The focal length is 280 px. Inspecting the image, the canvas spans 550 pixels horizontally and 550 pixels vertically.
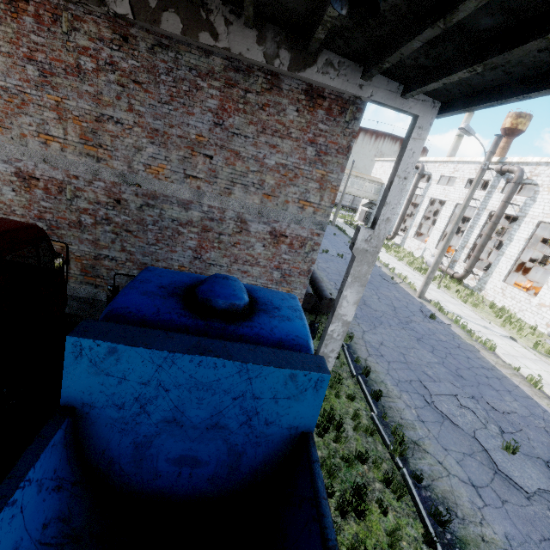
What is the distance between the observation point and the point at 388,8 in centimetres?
395

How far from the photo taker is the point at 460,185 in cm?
2883

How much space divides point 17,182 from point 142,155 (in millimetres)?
3151

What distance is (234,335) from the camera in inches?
140

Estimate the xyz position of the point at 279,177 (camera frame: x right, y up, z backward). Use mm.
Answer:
(124, 2565, -7230)

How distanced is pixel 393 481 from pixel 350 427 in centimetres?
146

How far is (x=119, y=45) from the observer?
19.5 ft

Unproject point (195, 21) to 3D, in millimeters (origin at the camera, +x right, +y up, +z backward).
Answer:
(-1529, 4868, -5289)

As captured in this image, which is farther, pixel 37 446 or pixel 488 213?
pixel 488 213

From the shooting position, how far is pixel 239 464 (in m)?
3.31

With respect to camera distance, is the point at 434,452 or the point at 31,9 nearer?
the point at 31,9

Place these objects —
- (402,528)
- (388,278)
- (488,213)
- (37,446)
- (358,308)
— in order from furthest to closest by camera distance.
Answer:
(488,213) > (388,278) > (358,308) > (402,528) > (37,446)

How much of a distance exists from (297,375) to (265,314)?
117cm

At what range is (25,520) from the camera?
2314 millimetres

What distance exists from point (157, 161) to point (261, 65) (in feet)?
10.7

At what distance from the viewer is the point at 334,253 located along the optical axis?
79.6ft

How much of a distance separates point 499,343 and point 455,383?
7376 millimetres

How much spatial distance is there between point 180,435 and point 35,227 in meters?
4.70

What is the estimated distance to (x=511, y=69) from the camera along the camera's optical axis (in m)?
4.30

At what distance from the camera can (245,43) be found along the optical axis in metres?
5.48

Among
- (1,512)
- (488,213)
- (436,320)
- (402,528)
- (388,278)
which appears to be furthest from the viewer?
(488,213)

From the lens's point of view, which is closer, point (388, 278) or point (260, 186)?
point (260, 186)

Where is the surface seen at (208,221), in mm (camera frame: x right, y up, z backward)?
(-1823, 1470, -7527)
